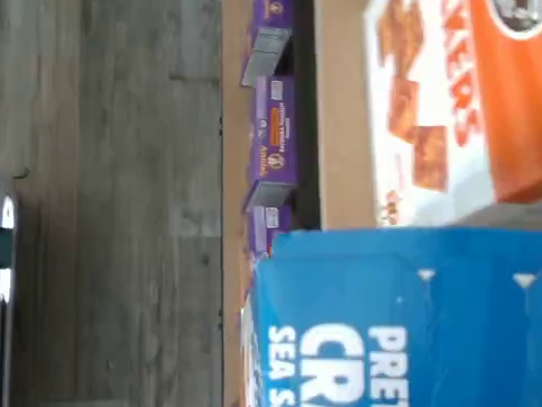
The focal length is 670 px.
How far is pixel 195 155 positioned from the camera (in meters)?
1.12

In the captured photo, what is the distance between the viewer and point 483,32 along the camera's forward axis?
23.8 centimetres

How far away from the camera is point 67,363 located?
1010 mm

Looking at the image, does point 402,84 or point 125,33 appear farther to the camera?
point 125,33

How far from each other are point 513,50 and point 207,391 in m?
0.90

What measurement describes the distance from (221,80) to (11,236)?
51.0 cm

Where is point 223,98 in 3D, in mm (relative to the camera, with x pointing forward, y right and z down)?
(1087, -75, -168)

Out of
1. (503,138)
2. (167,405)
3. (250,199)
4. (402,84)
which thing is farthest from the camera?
(167,405)

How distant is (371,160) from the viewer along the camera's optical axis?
0.37m

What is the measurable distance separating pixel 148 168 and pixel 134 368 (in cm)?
31.8

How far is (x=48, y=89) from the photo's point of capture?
110.7cm

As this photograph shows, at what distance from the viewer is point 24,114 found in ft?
3.58

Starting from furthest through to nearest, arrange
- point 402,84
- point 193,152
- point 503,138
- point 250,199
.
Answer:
1. point 193,152
2. point 250,199
3. point 402,84
4. point 503,138

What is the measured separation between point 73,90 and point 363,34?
0.82 metres

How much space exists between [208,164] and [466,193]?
884mm

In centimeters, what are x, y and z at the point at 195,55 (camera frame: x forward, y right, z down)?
(116.2, -12.8, -25.1)

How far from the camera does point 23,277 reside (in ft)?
3.38

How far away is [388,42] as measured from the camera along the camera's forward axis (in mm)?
341

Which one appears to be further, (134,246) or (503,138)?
(134,246)

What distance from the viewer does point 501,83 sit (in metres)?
0.23

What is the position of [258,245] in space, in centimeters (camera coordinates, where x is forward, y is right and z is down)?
(81.9, -1.5, 5.1)
